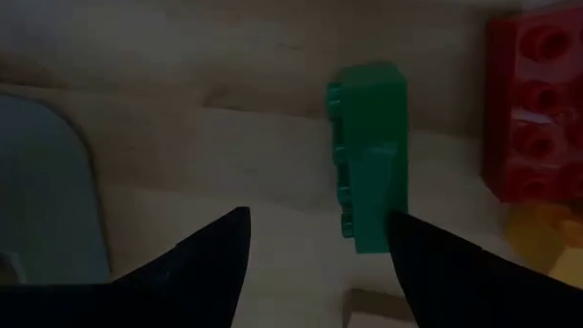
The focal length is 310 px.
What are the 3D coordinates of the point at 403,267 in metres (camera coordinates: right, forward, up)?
(0.033, 0.093, -0.031)

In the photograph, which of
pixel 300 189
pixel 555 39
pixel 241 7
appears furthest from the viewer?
pixel 300 189

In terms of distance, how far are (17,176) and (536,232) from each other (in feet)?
0.64

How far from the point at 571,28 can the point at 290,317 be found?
18.2cm

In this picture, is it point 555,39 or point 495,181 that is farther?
point 495,181

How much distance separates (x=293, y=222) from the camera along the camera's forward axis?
0.506ft

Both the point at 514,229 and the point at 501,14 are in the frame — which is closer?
the point at 501,14

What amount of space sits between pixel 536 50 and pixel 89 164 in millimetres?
183

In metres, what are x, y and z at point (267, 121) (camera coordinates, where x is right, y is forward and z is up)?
(-0.010, 0.133, 0.018)

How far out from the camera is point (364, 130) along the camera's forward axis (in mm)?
101

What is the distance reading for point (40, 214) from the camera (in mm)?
125

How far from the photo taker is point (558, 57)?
90 millimetres

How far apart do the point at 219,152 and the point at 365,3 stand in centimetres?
8.4

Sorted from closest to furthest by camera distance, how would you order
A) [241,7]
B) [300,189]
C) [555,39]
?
[555,39] → [241,7] → [300,189]

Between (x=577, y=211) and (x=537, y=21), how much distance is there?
2.91 inches

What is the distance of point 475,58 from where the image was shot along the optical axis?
0.11 m

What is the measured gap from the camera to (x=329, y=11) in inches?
4.37

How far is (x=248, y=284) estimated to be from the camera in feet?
0.59

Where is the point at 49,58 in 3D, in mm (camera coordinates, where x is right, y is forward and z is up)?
(-103, 133, 45)

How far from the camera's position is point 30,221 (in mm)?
121

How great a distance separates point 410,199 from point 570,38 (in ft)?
0.26

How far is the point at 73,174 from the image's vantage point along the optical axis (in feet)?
0.46

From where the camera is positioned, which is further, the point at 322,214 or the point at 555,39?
the point at 322,214
